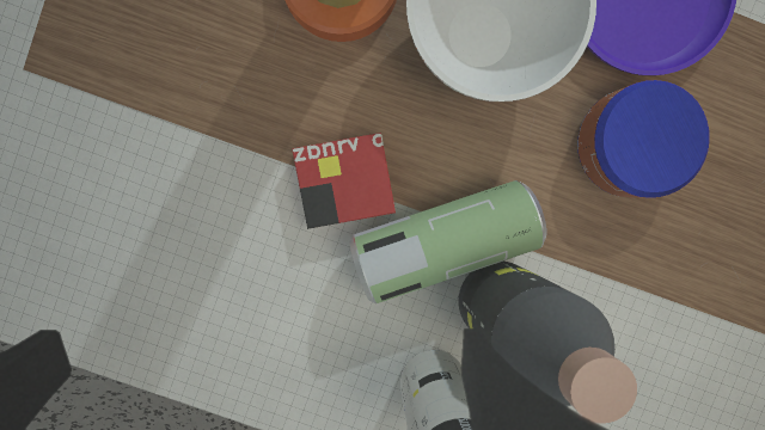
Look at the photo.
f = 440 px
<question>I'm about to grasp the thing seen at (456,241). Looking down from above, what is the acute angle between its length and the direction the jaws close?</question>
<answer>18°</answer>
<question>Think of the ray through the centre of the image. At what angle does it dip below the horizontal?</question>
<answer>86°</answer>
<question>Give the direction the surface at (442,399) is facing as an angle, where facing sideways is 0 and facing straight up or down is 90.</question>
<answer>0°</answer>
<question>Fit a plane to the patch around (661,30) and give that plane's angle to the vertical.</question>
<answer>90°</answer>
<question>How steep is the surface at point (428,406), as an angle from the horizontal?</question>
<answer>90°</answer>
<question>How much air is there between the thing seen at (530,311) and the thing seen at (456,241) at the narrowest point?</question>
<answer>0.005 m</answer>
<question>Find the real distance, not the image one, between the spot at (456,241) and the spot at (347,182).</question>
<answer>0.091 m</answer>
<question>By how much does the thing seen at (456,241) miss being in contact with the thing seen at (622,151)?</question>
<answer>0.056 m</answer>
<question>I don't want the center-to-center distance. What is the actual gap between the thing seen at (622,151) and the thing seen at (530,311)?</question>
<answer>0.087 m</answer>
